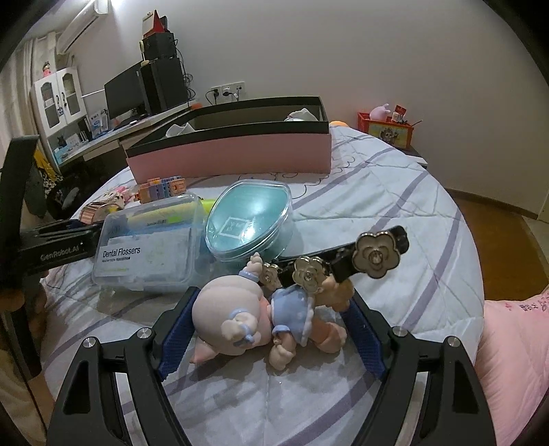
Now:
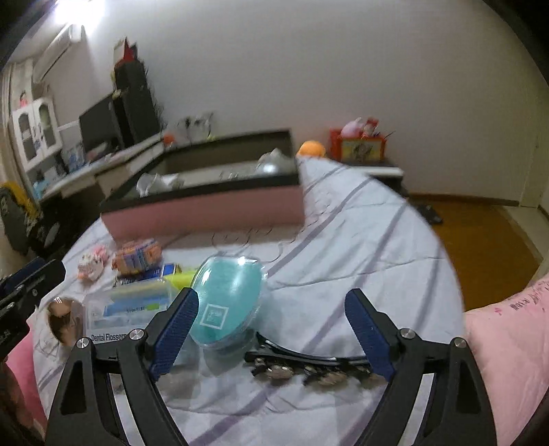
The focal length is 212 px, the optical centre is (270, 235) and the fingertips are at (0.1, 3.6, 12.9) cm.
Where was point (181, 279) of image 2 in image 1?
[204, 203]
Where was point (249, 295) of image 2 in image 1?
[272, 212]
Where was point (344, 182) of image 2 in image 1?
[368, 146]
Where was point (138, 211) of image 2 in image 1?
[165, 152]
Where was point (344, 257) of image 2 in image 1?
[367, 201]
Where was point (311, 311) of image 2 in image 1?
[333, 241]
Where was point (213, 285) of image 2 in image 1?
[236, 203]
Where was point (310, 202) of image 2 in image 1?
[336, 157]
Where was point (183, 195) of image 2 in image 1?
[211, 138]
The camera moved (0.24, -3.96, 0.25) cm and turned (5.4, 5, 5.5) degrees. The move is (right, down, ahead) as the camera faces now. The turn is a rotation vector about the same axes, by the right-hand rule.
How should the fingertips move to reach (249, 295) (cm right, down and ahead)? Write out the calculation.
Match in image 1: (272, 212)
Lens distortion: small
Corrected for the turn = (272, 212) rotated by (-5.4, -5, -5.5) degrees = (252, 233)
Shift in y = 233 - 295 = -62 px
Pixels from centre = 233 - 235 = -2 px
Depth = (focal length × move down - pixels from centre × move ahead) / shift = (212 × (-3.96) - (-2) × 0.25) / (-62) = (-839.52 - (-0.5)) / (-62) = -839.02 / (-62) = 13.5 cm
Right of the camera = (x - centre x) × depth / focal length = (249 - 270) × 13.5 / 212 = -1.3 cm
Down from the camera = (y - centre y) × depth / focal length = (295 - 235) × 13.5 / 212 = 3.8 cm
From the fingertips = (right, down, depth) - fingertips = (-1.3, 3.8, 13.5) - (0.1, 3.6, 12.9) = (-1.4, 0.2, 0.6) cm
Is that point where the fingertips would close? yes
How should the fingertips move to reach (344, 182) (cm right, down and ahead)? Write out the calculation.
Match in image 1: (368, 146)
Lens distortion: too large to triangulate
Depth ≈ 28.4 cm
Right of the camera ≈ 10.7 cm
Down from the camera ≈ -7.6 cm
From the fingertips = (right, down, depth) - fingertips = (10.7, -7.6, 28.4) - (0.1, 3.6, 12.9) = (10.6, -11.2, 15.5) cm
Is that point where the fingertips would close? no
